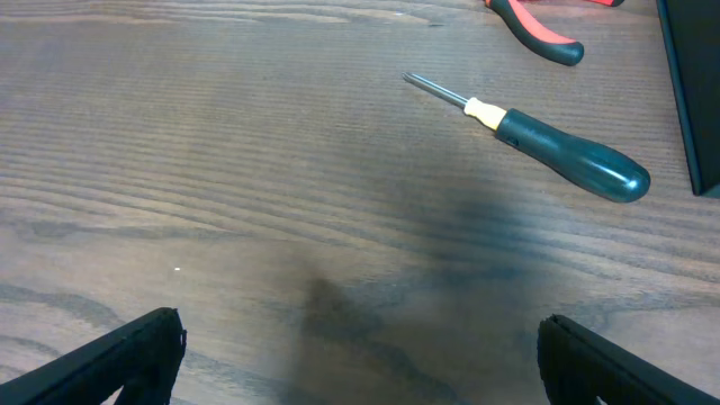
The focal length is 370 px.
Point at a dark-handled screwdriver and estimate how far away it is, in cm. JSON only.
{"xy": [586, 162], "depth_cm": 18.1}
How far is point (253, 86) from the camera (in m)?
0.260
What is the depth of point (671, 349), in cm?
15.2
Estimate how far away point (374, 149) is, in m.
0.220
